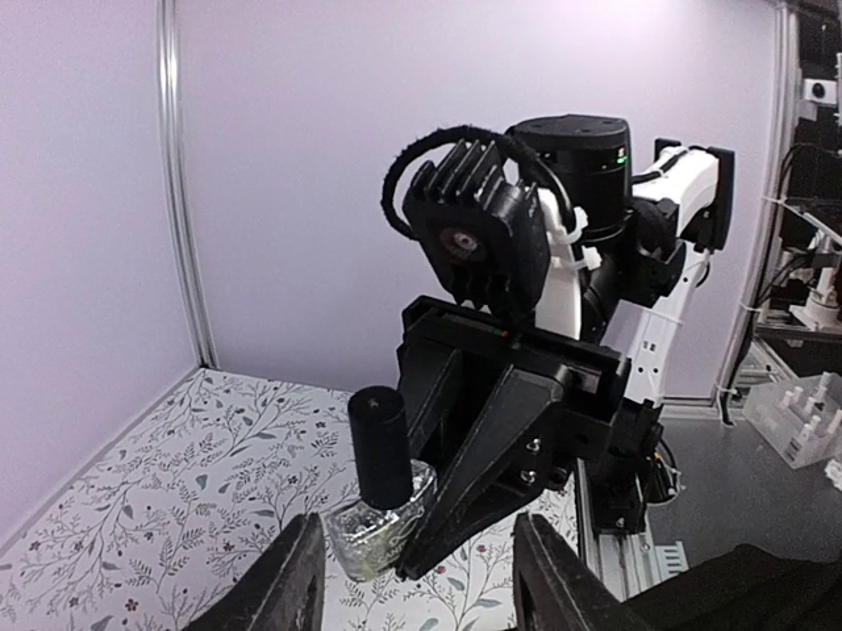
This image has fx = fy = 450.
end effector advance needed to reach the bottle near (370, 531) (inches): 0.7
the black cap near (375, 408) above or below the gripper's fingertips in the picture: above
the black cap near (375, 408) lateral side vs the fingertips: left
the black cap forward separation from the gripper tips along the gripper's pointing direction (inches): 1.0
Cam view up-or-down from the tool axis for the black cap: up
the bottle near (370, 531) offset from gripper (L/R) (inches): left 0.6
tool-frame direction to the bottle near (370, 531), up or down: down
